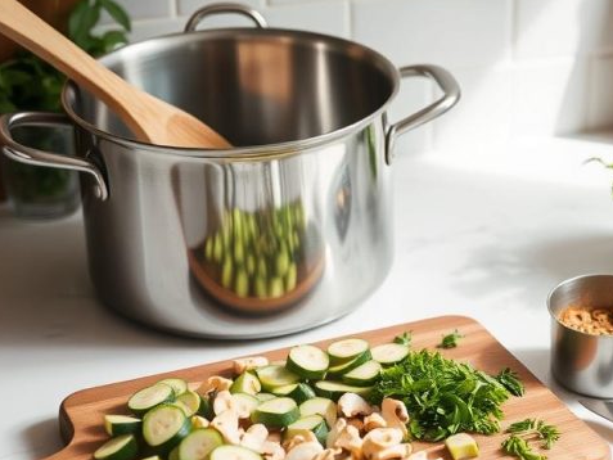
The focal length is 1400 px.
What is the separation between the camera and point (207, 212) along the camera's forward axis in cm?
119

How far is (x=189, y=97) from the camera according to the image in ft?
4.68

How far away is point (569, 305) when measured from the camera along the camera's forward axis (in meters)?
1.24

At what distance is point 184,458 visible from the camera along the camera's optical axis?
1072 mm

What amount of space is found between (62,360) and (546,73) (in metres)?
0.68

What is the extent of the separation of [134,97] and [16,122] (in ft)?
0.34

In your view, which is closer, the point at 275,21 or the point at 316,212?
the point at 316,212

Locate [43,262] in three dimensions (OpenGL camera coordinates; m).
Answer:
(-0.26, -0.03, -1.44)

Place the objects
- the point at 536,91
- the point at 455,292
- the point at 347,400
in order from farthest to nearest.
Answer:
the point at 536,91, the point at 455,292, the point at 347,400

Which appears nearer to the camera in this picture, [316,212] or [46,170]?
[316,212]

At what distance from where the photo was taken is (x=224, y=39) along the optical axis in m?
1.40

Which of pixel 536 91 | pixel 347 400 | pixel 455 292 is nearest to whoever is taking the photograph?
pixel 347 400

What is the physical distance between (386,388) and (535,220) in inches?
16.3

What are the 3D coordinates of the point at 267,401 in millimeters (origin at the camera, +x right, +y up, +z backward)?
(-31, -138, -1134)

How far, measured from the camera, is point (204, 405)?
115 centimetres

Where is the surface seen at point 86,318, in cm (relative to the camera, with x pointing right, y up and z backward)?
(-21, -8, -134)

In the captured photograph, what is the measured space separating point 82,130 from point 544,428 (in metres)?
0.47

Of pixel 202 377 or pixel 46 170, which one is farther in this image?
pixel 46 170

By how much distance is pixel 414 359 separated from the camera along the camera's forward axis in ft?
3.83

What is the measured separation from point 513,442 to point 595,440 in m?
0.07

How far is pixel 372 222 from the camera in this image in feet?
4.18

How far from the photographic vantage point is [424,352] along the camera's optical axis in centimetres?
118

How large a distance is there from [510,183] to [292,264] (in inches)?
16.8
